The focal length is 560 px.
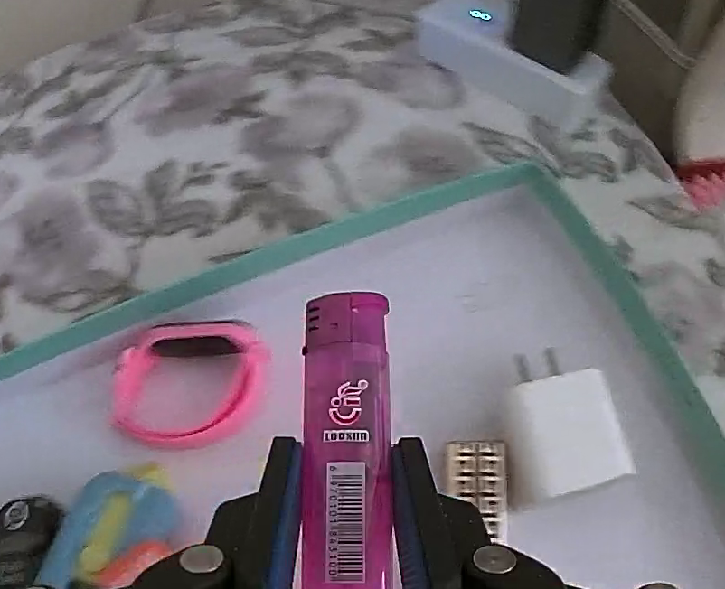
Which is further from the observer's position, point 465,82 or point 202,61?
point 202,61

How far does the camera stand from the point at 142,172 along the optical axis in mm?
290

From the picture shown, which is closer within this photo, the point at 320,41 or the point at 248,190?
the point at 248,190

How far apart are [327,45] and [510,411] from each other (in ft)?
0.877

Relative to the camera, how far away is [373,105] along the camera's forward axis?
0.308 metres

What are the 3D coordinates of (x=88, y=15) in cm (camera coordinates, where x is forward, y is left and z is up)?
(38.5, 22.8, 23.7)

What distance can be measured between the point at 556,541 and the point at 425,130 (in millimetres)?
216

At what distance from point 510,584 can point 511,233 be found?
200mm

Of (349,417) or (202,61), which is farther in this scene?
(202,61)

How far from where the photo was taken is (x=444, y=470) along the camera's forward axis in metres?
0.198

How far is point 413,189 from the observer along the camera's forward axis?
27.5cm

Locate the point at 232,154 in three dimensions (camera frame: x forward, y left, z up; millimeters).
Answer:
(293, 71, 77)

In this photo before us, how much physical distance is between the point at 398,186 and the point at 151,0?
298 millimetres

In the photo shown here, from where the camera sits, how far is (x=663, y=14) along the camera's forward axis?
0.335 meters

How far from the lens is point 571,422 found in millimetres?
181

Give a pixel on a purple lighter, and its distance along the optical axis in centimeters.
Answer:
[346, 467], 12.0 centimeters

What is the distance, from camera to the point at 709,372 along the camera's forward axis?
0.710 feet

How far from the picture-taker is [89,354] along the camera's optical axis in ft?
0.730
